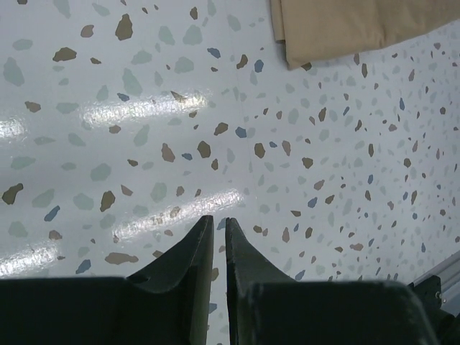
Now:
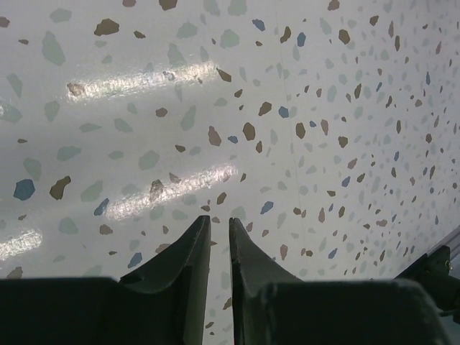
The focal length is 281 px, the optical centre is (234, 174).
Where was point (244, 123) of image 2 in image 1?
[199, 141]
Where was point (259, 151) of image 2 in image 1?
[215, 168]
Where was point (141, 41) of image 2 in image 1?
[97, 66]
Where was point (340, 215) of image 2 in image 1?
[307, 236]
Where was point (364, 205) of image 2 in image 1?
[335, 227]
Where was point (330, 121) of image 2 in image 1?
[293, 142]
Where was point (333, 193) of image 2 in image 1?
[298, 213]
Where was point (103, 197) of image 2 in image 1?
[54, 204]
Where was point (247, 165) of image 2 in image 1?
[202, 181]
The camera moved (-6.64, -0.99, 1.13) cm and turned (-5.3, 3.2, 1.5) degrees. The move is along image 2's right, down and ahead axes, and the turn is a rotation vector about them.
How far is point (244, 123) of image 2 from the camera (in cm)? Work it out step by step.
Match in image 1: (199, 141)
Lens distortion: small
Corrected for the turn = (199, 141) rotated by (5.3, -3.2, -1.5) degrees = (181, 115)
Parallax in x = 181 − 244 = -63 px
Pixels from centre = 181 − 234 = -53 px
Depth = (focal length × move right − pixels from centre × move ahead) / parallax = (281 × (-6.64) − (-53) × 1.13) / (-63) = (-1865.84 − (-59.89)) / (-63) = -1805.95 / (-63) = 28.7 cm
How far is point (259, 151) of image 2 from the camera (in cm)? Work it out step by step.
Match in image 1: (215, 168)
Lens distortion: small
Corrected for the turn = (215, 168) rotated by (5.3, -3.2, -1.5) degrees = (198, 142)
Parallax in x = 198 − 259 = -61 px
Pixels from centre = 198 − 234 = -36 px
Depth = (focal length × move right − pixels from centre × move ahead) / parallax = (281 × (-6.64) − (-36) × 1.13) / (-61) = (-1865.84 − (-40.68)) / (-61) = -1825.16 / (-61) = 29.9 cm
